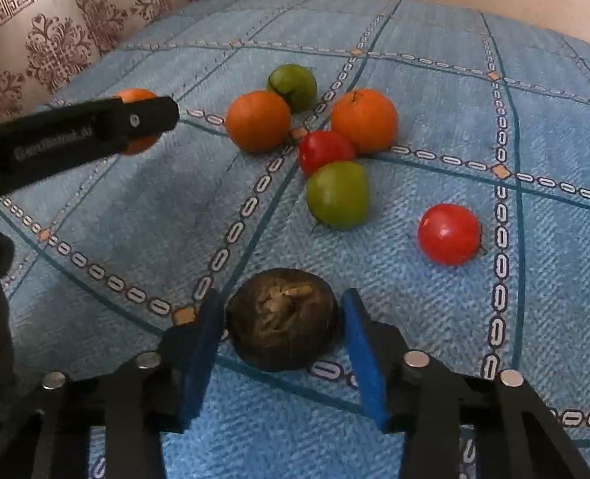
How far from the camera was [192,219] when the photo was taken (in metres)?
0.168

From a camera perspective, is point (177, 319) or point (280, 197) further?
point (280, 197)

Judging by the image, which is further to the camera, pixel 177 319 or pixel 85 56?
pixel 85 56

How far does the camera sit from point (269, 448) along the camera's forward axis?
0.332 feet

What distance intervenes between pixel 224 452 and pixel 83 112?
0.404 ft

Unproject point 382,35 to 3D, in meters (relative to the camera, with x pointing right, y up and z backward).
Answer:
(0.092, 0.205, -0.278)

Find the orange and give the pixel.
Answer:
[134,97]

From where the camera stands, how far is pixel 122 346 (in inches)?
5.10

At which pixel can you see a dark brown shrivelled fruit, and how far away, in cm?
(283,320), 10.8 cm

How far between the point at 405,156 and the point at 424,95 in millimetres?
74

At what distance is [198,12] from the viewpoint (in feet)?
1.321

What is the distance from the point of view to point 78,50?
0.336 metres

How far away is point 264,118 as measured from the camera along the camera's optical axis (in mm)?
175

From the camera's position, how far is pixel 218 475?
0.095m

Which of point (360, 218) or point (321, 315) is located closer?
point (321, 315)

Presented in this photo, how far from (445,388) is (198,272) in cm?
11.7

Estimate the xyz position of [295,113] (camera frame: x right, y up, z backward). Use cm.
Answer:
(0.1, 8.6, -21.3)

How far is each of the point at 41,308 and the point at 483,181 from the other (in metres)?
0.256

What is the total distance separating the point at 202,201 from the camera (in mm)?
175
